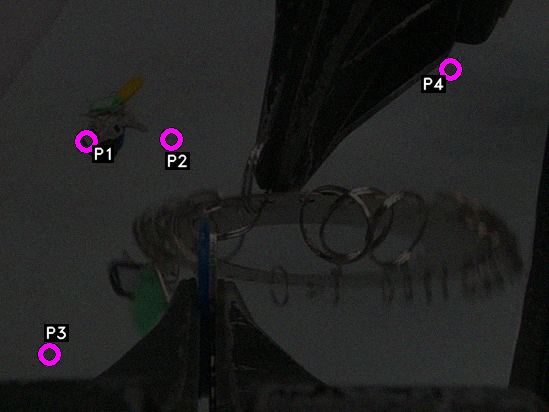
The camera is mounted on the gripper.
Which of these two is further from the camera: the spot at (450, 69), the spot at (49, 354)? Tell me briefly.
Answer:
It would be the spot at (450, 69).
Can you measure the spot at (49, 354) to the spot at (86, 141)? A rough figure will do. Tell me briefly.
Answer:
Best guess: 275 mm.
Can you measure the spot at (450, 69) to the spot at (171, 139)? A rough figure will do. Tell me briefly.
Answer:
I'd say 319 mm.
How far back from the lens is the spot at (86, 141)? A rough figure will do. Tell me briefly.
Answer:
Estimated at 626 mm.
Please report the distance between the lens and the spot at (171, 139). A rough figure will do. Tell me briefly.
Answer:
601 mm from the camera.
